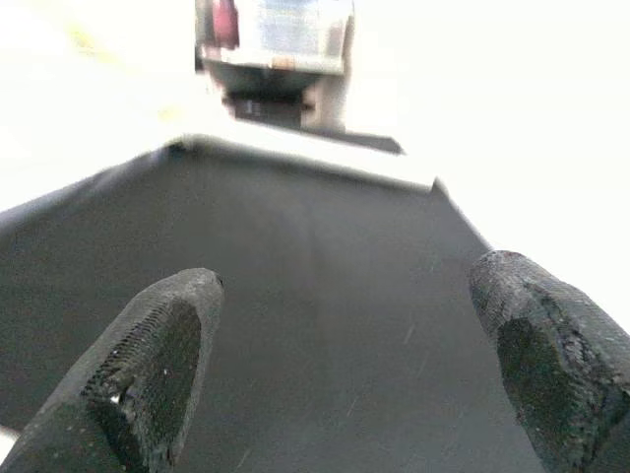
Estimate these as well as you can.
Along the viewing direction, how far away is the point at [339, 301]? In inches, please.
16.2 inches.
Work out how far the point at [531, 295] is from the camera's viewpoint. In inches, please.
3.0 inches.
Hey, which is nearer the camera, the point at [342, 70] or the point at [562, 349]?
The point at [562, 349].
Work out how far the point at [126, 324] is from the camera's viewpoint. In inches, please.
2.8 inches.
